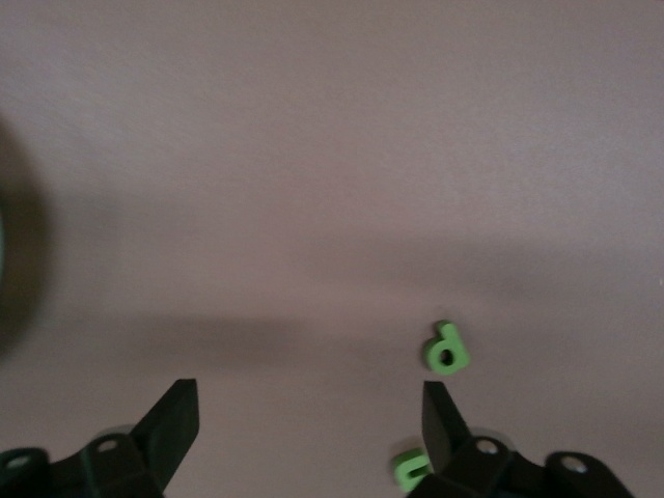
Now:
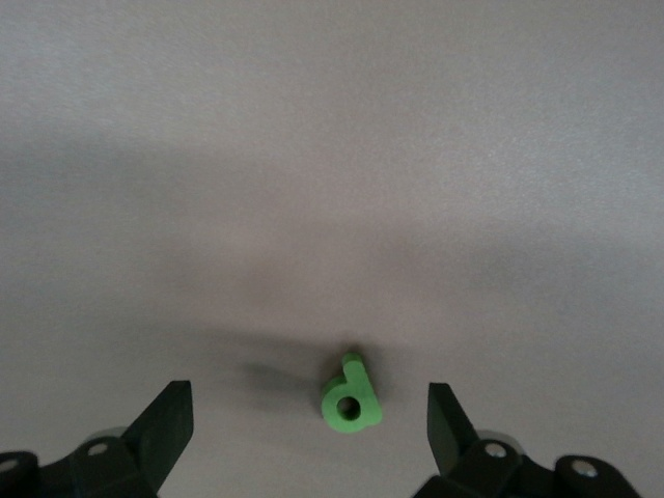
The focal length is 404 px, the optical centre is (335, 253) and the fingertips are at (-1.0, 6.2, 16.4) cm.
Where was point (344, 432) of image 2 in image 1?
[443, 374]
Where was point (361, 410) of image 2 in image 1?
[455, 358]
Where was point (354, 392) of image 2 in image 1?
[450, 346]
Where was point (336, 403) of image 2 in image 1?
[438, 354]
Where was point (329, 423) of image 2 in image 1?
[433, 368]
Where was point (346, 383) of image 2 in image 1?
[444, 340]
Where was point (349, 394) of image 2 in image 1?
[447, 348]
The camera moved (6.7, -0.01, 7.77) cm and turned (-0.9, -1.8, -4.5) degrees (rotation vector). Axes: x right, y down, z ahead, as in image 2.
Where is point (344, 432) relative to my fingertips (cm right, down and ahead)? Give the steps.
Same point in image 1: (443, 374)
Lens distortion: small
Corrected for the turn = (443, 374) rotated by (0.9, 1.8, 4.5) degrees = (446, 377)
Disparity in x = 446 - 344 = 102 px
Pixels from centre = 446 - 335 = 111 px
Depth = (focal length × move right - pixels from centre × move ahead) / disparity = (404 × 6.7 - 111 × 7.77) / 102 = (2706.8 - 862.47) / 102 = 1844.33 / 102 = 18.1 cm
Right of the camera = (x - centre x) × depth / focal length = (344 - 335) × 18.1 / 404 = 0.4 cm
Down from the camera = (y - centre y) × depth / focal length = (432 - 253) × 18.1 / 404 = 8.0 cm
Offset = (right, down, depth) - fingertips = (0.4, 8.0, 18.1) - (-1.0, 6.2, 16.4) = (1.4, 1.8, 1.7) cm
Would the fingertips close on that exact spot? no
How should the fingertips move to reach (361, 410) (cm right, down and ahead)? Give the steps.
Same point in image 1: (455, 358)
Lens distortion: small
Corrected for the turn = (455, 358) rotated by (0.9, 1.8, 4.5) degrees = (460, 362)
Disparity in x = 460 - 361 = 99 px
Pixels from centre = 460 - 335 = 125 px
Depth = (focal length × move right - pixels from centre × move ahead) / disparity = (404 × 6.7 - 125 × 7.77) / 99 = (2706.8 - 971.25) / 99 = 1735.55 / 99 = 17.5 cm
Right of the camera = (x - centre x) × depth / focal length = (361 - 335) × 17.5 / 404 = 1.1 cm
Down from the camera = (y - centre y) × depth / focal length = (410 - 253) × 17.5 / 404 = 6.8 cm
Offset = (right, down, depth) - fingertips = (1.1, 6.8, 17.5) - (-1.0, 6.2, 16.4) = (2.1, 0.6, 1.1) cm
Would the fingertips close on that exact spot? maybe
